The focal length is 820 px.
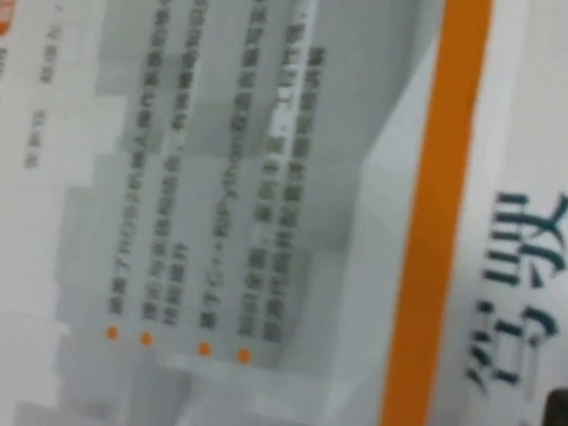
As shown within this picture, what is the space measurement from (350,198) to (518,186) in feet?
0.086

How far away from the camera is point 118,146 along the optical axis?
0.507ft

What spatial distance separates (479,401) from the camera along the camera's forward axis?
0.423 feet

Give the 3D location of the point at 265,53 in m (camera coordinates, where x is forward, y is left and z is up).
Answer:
(0.142, 0.003, 0.027)

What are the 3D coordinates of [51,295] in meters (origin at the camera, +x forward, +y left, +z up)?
(0.158, 0.045, -0.016)

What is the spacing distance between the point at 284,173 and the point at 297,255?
14 mm

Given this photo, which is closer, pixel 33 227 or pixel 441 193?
pixel 441 193

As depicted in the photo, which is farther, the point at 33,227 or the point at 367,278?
the point at 33,227

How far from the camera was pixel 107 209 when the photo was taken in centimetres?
15.4

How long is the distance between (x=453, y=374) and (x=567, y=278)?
0.91 inches

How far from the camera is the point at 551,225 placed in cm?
12.5

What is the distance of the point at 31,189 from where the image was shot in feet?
0.531

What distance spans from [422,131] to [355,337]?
3.5 centimetres

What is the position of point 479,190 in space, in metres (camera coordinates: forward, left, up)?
(0.129, -0.031, 0.003)

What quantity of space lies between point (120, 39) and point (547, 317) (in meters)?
0.092

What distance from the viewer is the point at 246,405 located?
138 millimetres

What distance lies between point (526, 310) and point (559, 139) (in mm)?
26

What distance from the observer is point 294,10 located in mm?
140

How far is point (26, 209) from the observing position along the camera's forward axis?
0.162 metres

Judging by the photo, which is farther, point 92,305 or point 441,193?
point 92,305

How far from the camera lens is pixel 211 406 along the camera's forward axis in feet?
0.462
